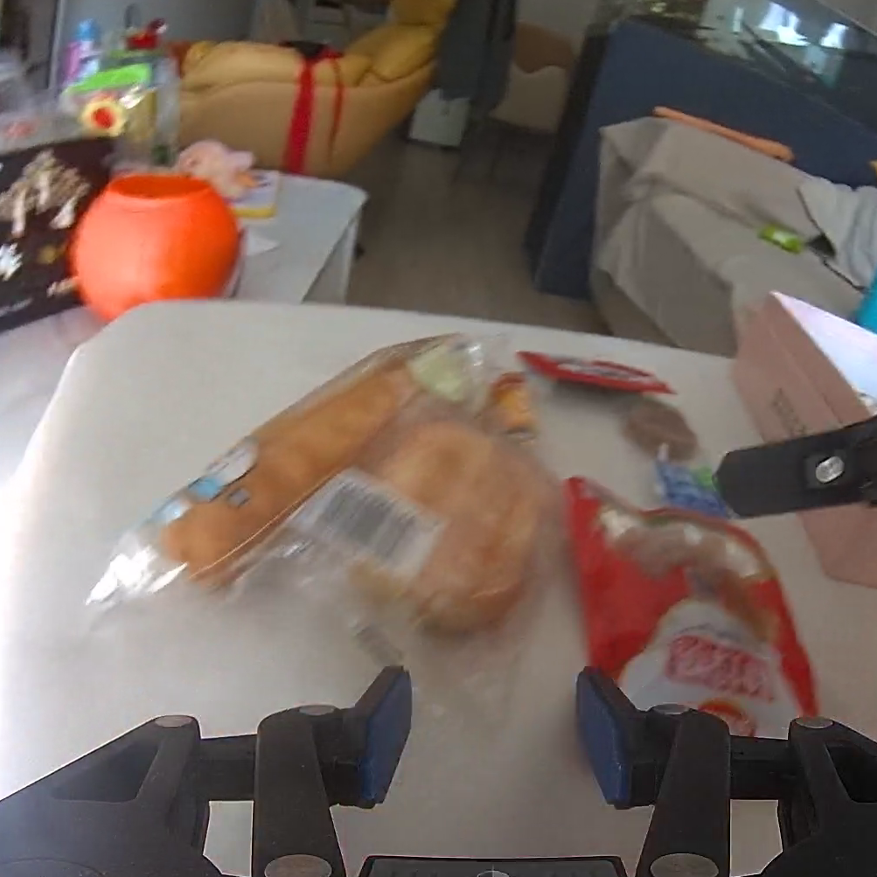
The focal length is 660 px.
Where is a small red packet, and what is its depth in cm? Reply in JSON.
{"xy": [573, 370], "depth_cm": 32.7}
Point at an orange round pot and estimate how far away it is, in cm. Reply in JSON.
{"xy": [160, 235], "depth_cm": 42.8}
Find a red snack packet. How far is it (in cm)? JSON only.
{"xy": [689, 622], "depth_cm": 19.7}
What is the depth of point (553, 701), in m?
0.186
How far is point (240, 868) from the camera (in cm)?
12.1
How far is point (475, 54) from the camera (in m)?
1.410
